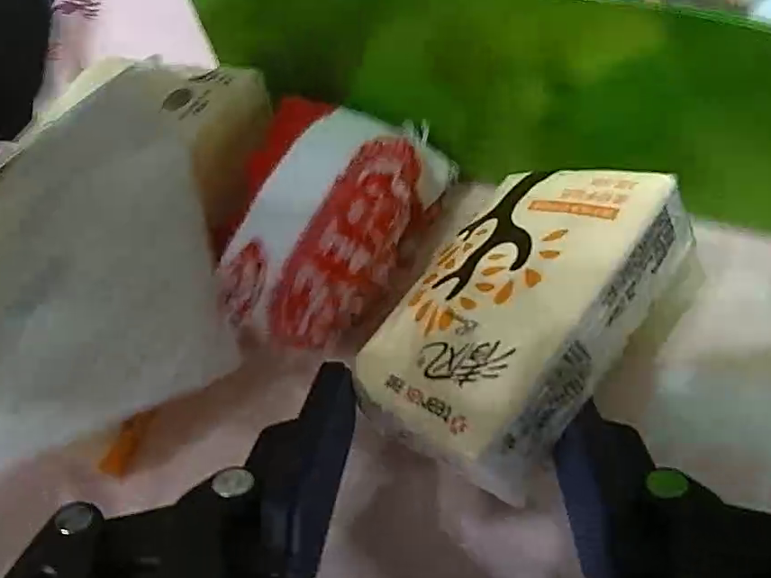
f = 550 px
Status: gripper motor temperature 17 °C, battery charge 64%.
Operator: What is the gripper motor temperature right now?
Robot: 17 °C
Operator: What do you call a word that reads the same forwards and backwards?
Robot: A palindrome
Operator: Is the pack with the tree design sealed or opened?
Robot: It looks sealed
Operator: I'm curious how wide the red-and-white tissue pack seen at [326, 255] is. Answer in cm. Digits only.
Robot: 4.1
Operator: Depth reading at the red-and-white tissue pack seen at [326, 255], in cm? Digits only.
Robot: 12.7
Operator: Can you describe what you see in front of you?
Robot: A cream pack with a dark tree and orange leaves printed on it sits between two dark gripper fingers. To its left are a red-and-white pack and a pale item partly covered by something whitish. They rest on a light pinkish surface, with a green area behind them.
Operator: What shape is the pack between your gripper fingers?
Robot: Rectangular block
